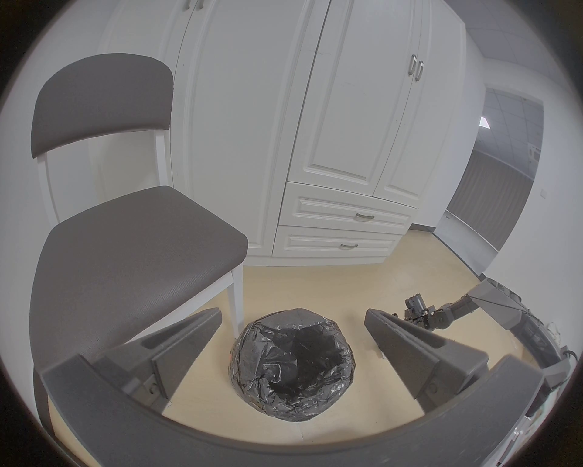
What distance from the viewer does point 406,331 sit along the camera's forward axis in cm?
5.4

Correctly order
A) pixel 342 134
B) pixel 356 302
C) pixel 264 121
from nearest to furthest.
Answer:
pixel 264 121 → pixel 342 134 → pixel 356 302

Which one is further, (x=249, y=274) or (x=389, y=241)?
(x=389, y=241)

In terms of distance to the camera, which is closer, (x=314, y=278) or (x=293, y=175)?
(x=293, y=175)

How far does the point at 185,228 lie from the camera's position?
0.760 feet

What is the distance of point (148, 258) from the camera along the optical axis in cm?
16.4

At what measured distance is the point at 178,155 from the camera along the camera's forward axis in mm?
405

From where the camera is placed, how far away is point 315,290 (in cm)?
73.2

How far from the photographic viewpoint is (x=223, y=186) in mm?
505

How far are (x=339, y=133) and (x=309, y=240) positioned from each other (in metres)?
0.46

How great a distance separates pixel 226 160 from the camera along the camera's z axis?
1.498ft

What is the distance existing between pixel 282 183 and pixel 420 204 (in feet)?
2.64

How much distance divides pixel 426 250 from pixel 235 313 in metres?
1.91

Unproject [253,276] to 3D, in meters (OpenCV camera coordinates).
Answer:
(-0.178, 0.200, 0.727)

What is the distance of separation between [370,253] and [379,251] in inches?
2.90

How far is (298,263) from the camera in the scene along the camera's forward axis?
2.698 ft

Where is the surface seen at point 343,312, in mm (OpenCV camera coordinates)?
(239, 355, 651)

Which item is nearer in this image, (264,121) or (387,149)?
(264,121)

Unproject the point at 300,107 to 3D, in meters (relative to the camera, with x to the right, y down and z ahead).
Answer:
(0.029, -0.388, 0.404)

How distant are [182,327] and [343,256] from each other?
2.870 feet

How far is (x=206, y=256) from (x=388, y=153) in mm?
718

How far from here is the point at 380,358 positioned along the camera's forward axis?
0.48 meters

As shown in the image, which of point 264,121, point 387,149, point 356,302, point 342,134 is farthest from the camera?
point 356,302
